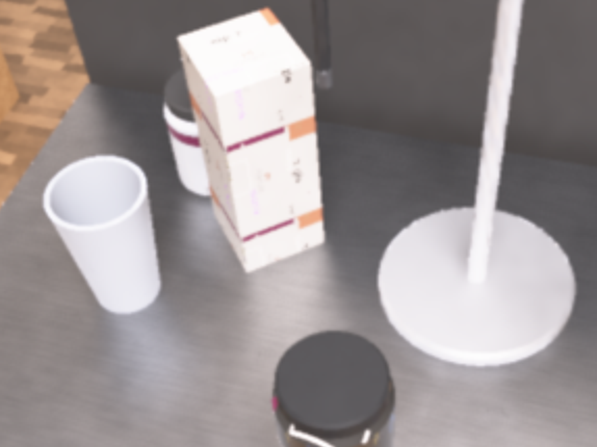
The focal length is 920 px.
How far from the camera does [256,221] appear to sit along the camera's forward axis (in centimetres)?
71.9

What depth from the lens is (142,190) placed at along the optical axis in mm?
670

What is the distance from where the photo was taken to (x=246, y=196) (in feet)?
2.28

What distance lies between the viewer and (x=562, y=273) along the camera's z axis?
71.5cm

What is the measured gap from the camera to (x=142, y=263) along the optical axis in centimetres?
70.1

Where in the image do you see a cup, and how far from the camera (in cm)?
(111, 246), 66.6 cm

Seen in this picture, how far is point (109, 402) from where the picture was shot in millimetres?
681
